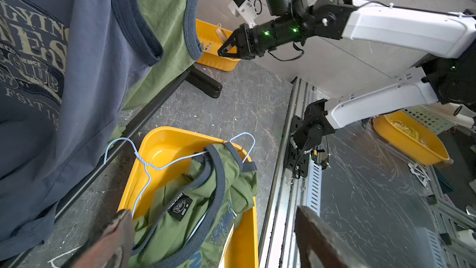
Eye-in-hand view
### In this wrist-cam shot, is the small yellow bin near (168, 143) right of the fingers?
Nope

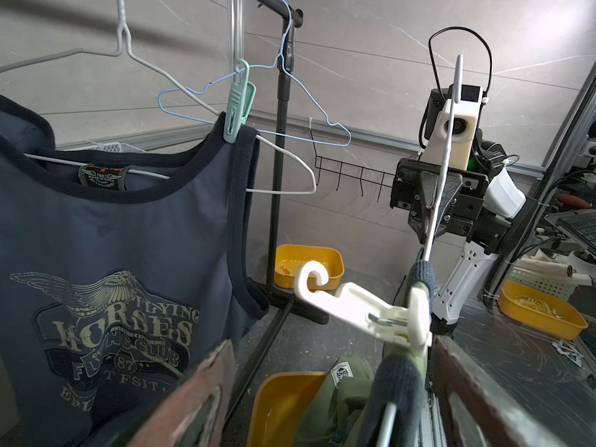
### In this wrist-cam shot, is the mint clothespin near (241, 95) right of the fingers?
Nope

